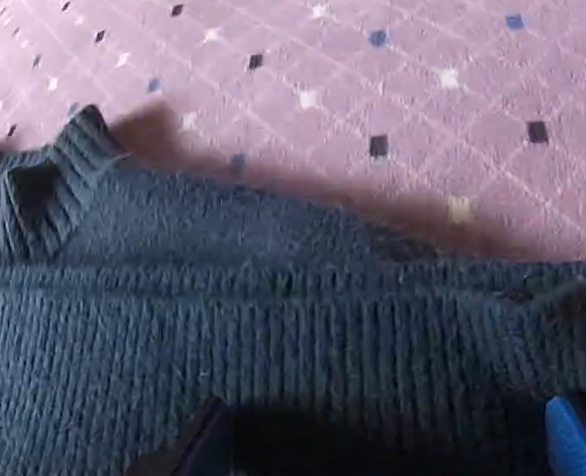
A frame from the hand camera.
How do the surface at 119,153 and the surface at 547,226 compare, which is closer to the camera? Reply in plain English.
I'd say the surface at 547,226.

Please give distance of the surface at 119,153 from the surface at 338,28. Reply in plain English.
Approximately 99 mm.

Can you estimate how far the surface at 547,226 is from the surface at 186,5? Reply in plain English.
I get 205 mm.

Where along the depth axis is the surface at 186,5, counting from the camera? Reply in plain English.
The depth is 247 mm.

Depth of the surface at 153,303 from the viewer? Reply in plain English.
Its depth is about 139 mm.

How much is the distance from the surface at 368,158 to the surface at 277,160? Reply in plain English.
Roughly 32 mm.

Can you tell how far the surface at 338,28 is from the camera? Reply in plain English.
It's roughly 200 mm from the lens.

